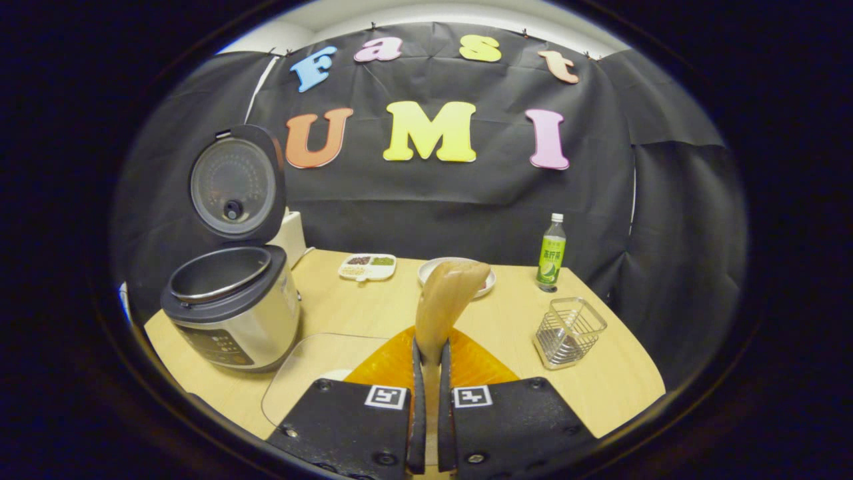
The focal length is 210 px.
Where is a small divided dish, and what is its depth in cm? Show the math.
Pixel: (362, 267)
Opposite edges: (339, 267), (395, 267)
Size in the image = 395 − 339 = 56 px
True size ≈ 16.3 cm
Distance from the camera = focal length × true size ÷ size in the image = 210 × 16.3 ÷ 56 = 61.1 cm
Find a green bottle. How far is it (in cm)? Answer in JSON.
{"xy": [552, 252], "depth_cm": 48.0}
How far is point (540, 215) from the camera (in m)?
0.755
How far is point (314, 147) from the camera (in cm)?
70.5
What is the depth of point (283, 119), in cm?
63.6
